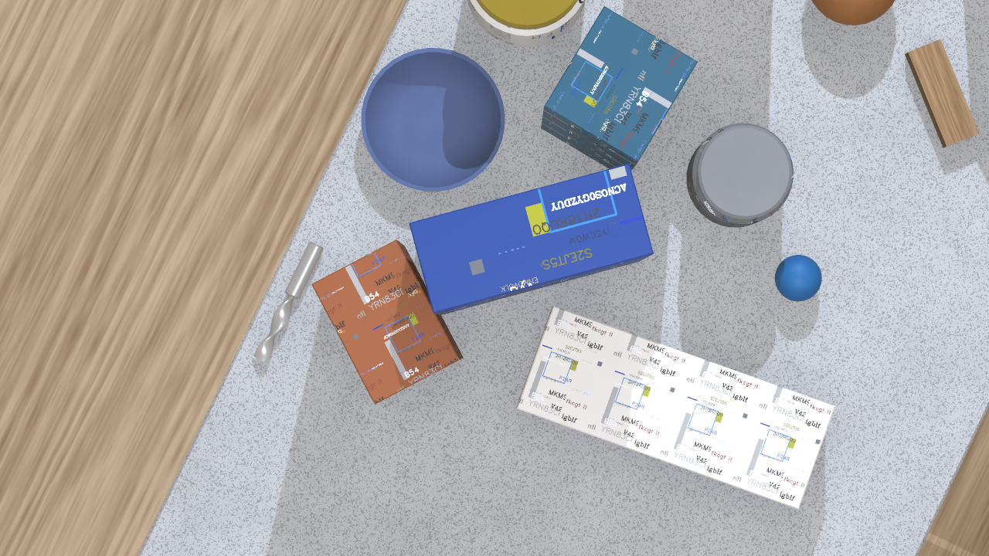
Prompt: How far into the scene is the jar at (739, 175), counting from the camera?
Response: about 207 centimeters

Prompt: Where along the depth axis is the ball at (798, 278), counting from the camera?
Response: about 213 centimeters

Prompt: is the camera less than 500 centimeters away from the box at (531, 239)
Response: yes

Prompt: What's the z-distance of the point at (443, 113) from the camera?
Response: about 216 centimeters

